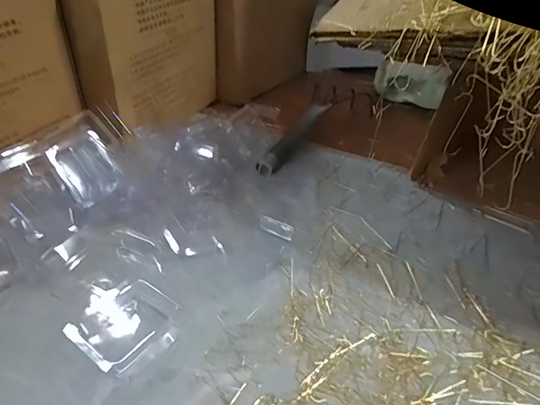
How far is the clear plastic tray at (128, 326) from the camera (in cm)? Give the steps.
Edge pixels: (88, 285), (168, 347)
True span ~ 9.6 cm
Apparent span = sqrt((168 - 88)**2 + (347 - 285)**2) = 101 px
Focal length ~ 420 px
Distance from the camera = focal length * true span / apparent span = 420 * 9.6 / 101 = 39.9 cm
